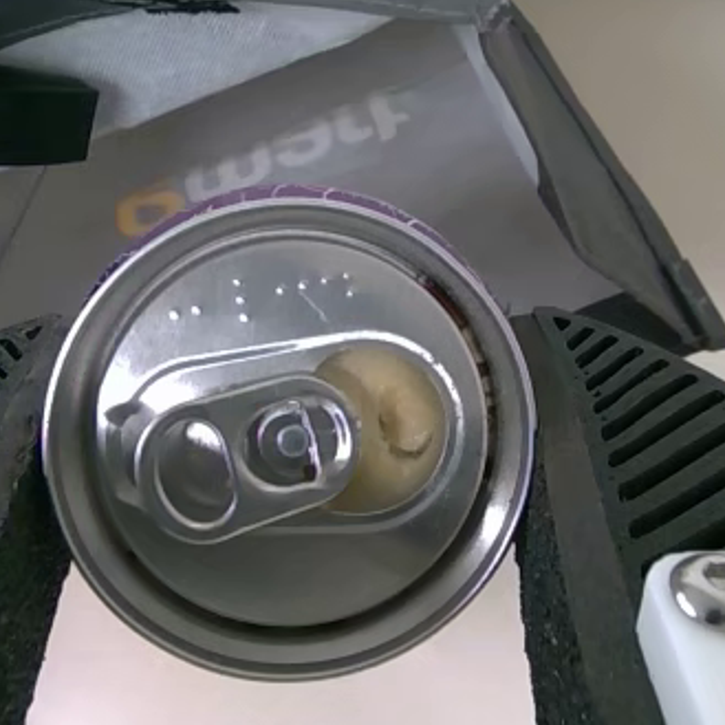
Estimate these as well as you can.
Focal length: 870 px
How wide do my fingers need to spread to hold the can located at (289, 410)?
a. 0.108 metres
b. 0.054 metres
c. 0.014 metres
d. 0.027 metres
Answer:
b
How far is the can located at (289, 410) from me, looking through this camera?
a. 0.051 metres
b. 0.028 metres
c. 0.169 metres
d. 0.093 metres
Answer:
d
